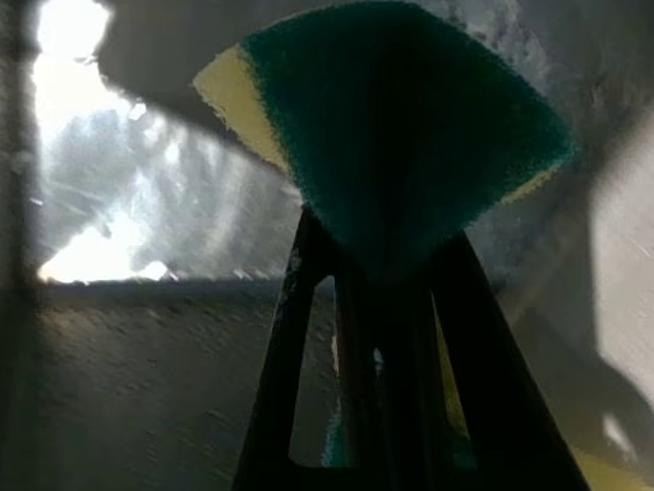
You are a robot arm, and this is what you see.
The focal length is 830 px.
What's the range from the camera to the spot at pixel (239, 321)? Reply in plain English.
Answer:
0.467 meters.
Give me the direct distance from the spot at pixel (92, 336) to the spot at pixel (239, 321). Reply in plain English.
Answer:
Approximately 0.085 meters.
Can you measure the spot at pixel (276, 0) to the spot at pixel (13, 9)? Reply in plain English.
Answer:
About 0.138 meters apart.
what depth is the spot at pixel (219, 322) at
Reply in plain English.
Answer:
0.458 meters.
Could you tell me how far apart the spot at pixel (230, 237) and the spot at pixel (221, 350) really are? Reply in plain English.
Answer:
Roughly 0.075 meters in a straight line.
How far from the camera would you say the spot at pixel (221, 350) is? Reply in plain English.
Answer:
Around 0.433 meters.
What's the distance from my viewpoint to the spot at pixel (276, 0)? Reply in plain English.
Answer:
Approximately 0.454 meters.
